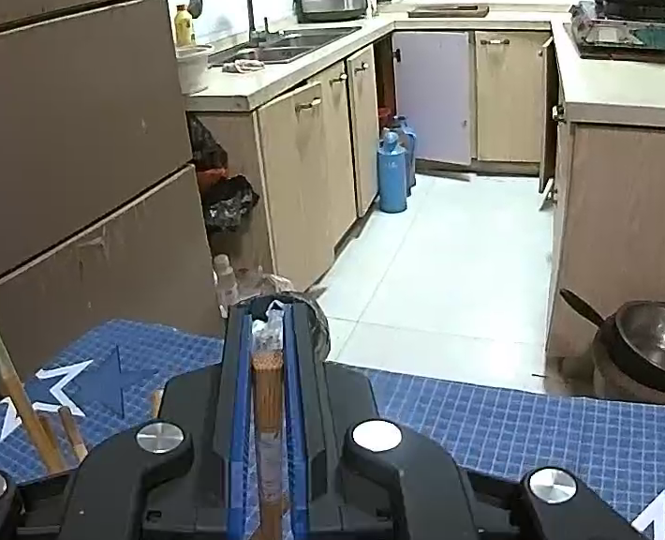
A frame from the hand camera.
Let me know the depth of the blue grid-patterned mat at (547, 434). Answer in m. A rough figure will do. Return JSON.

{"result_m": 0.5}

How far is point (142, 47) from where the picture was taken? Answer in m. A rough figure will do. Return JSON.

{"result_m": 0.9}

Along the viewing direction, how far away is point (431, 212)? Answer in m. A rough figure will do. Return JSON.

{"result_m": 2.6}

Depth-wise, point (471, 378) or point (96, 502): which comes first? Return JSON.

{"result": "point (96, 502)"}

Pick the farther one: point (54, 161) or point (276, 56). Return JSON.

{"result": "point (276, 56)"}

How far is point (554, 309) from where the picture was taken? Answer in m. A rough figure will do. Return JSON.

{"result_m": 1.5}

